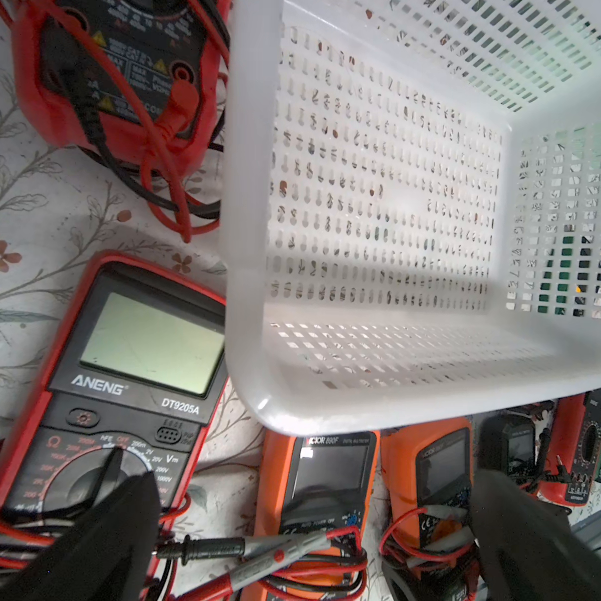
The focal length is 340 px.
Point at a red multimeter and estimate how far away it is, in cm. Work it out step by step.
Pixel: (118, 409)
Endpoints: (40, 371), (201, 446)
Span in pixels = sqrt((201 - 40)^2 + (446 - 371)^2) = 178 px
Real span ≈ 8.4 cm
Depth = focal length * real span / span in pixels = 340 * 8.4 / 178 = 16.0 cm
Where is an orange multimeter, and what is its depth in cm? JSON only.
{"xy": [316, 483], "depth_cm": 22.4}
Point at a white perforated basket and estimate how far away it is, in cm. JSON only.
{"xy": [439, 144], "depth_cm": 30.0}
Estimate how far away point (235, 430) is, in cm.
23.2
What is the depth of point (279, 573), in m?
0.200
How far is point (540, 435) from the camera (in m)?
0.409
